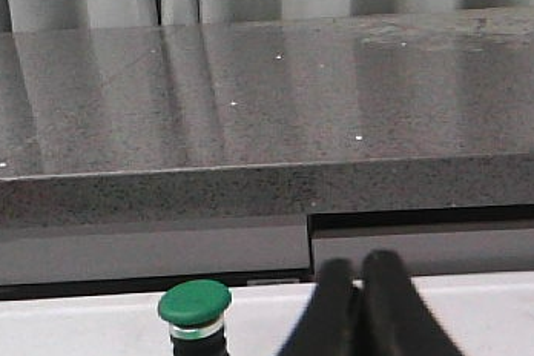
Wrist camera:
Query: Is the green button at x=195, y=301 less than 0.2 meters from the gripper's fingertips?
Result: no
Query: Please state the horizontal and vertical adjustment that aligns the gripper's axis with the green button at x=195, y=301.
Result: 0.088 meters to the left, 0.167 meters down
